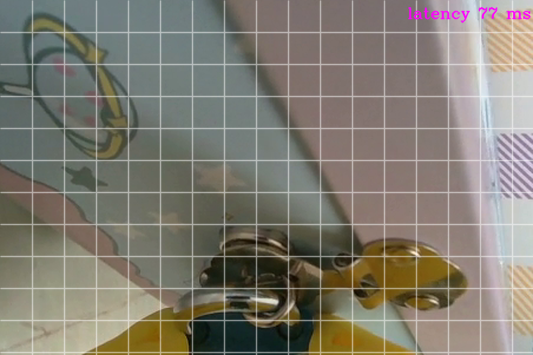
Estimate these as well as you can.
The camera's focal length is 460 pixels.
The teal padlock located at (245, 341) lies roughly 8 millimeters from the fingertips.
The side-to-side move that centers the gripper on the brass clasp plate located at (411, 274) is 26 millimeters right.
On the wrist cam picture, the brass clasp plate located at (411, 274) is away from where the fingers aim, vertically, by 24 millimeters up.
